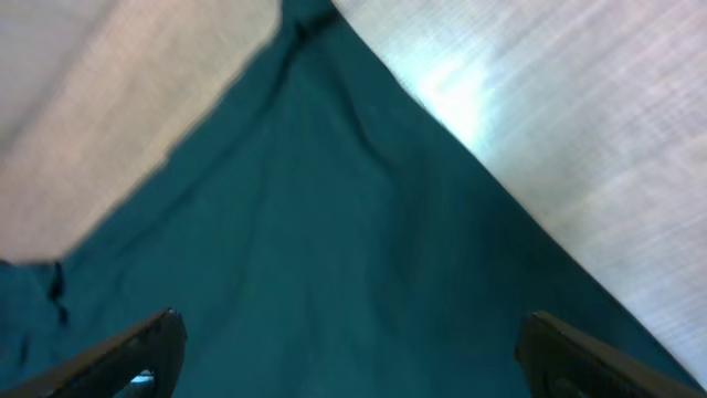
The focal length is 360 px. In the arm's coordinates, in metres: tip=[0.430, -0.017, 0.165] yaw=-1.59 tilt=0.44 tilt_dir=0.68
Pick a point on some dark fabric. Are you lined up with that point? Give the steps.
Dark fabric: at (351, 264)
Going straight down, the gripper lands at: (420, 224)
Error right in the image ≈ -0.052 m
Error up in the image ≈ -0.034 m
Image right, in the arm's axes = (cos(yaw), sin(yaw)) = (cos(-1.59), sin(-1.59)) = (-0.019, -1.000)
Image up, in the arm's axes = (-sin(yaw), cos(yaw)) = (1.000, -0.019)
Move = error right × image right + error up × image up = -0.052 × (-0.019, -1.000) + (-0.034) × (1.000, -0.019) = (-0.033, 0.053) m
New position = tip + move = (0.430, -0.017) + (-0.033, 0.053) = (0.397, 0.036) m
Length of the move = √((-0.033)² + 0.053²) = 0.062 m
Lined up (within 0.02 m)? 0.062 ≥ 0.02, so no
